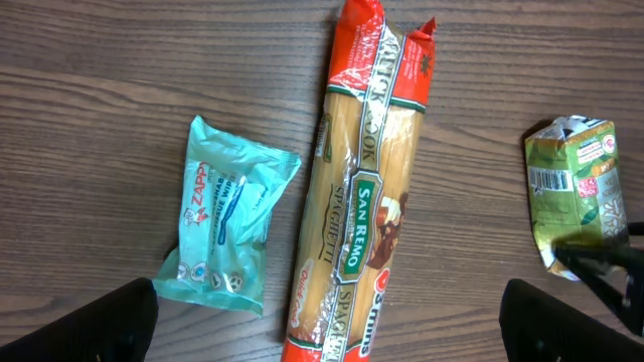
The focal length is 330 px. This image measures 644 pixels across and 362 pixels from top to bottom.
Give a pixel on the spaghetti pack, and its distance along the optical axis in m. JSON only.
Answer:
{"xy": [367, 191], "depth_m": 0.222}

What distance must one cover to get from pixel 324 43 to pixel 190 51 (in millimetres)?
96

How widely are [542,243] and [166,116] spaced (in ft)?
1.109

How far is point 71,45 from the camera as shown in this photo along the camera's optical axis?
217mm

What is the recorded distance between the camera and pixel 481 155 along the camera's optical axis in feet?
0.924

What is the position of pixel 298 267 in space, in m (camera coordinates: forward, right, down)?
(0.242, -0.019, 0.064)

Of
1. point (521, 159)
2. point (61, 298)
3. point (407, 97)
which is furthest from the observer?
point (521, 159)

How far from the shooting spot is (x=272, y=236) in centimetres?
26.2

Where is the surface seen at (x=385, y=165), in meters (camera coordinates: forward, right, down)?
(0.227, 0.043, -0.011)

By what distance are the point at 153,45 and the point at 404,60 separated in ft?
0.563

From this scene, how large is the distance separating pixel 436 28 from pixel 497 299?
251 mm

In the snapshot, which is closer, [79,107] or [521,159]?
[79,107]

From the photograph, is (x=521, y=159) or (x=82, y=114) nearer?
(x=82, y=114)

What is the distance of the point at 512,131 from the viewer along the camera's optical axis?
28.3 centimetres

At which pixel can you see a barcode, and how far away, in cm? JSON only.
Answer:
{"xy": [548, 179], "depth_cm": 27.4}

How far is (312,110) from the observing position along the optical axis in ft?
0.822

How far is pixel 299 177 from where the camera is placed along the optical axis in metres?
0.257

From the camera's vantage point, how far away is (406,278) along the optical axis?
0.289 m

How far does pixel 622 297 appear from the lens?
257mm
